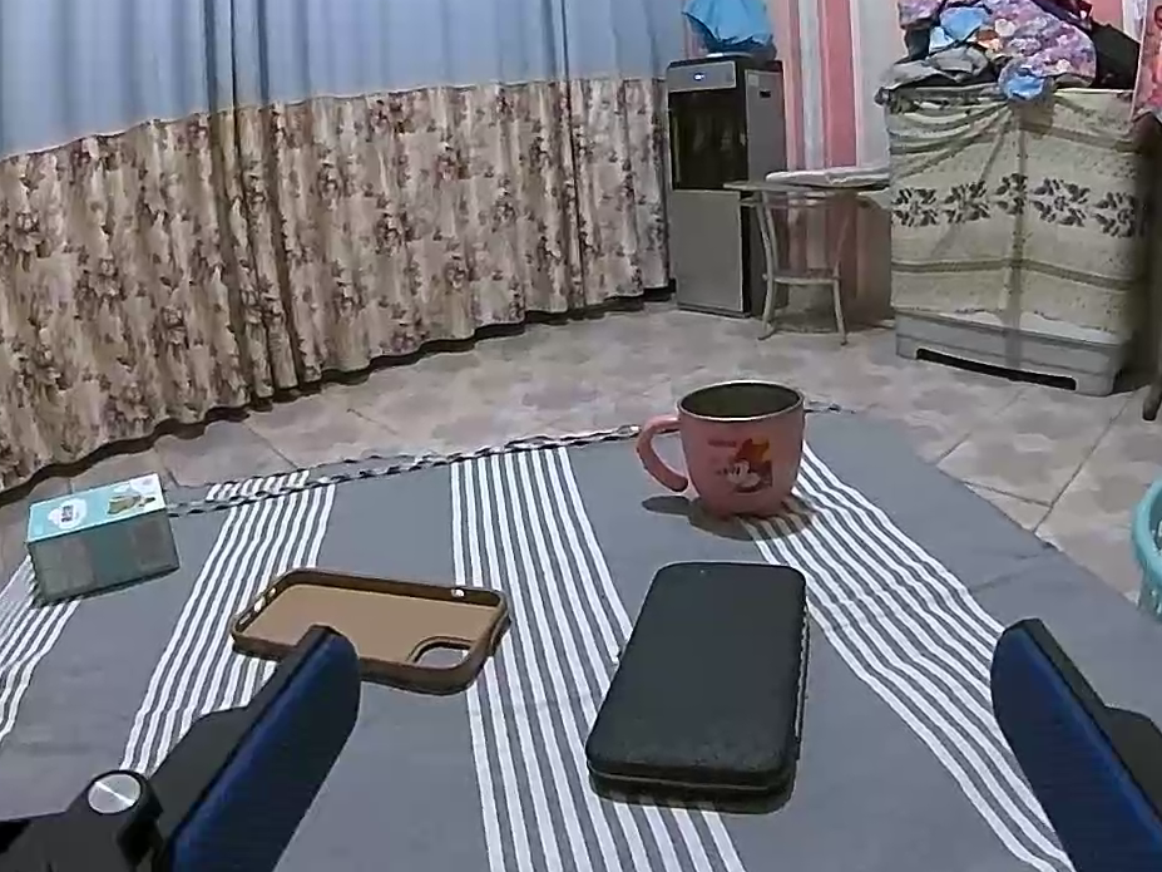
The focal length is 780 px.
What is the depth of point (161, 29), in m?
1.71
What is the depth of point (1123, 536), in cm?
129.0
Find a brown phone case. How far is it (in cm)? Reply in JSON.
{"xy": [371, 629], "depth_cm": 38.2}
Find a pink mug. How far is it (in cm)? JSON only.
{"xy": [735, 451], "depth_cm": 46.3}
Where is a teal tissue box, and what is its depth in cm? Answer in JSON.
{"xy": [102, 538], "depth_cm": 39.9}
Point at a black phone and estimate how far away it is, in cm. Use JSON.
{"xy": [703, 685], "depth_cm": 31.6}
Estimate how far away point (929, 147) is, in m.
2.13
